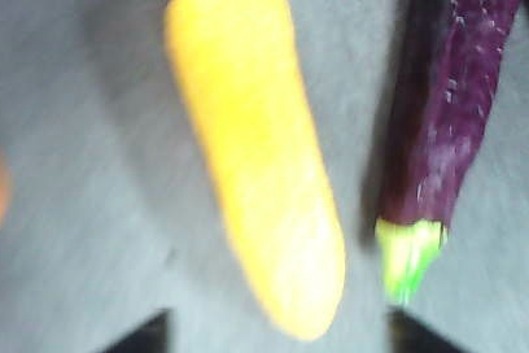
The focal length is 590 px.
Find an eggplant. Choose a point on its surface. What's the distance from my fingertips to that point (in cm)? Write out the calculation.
Where the fingertips would meet: at (280, 327), depth ≈ 13.3 cm
Eggplant: at (462, 7), depth ≈ 23.4 cm
Ahead = object depth - fingertip depth = 23.4 - 13.3 = 10.1 cm
Right of the fingertips ≈ 7.2 cm
Down from the fingertips ≈ -10.7 cm
Straight-line distance = sqrt(ahead^2 + right^2 + down^2) = sqrt(10.1^2 + 7.2^2 + (-10.7)^2) = 16.4 cm
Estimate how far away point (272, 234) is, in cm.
20.7
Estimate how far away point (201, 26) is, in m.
0.20
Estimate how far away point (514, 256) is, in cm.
27.0
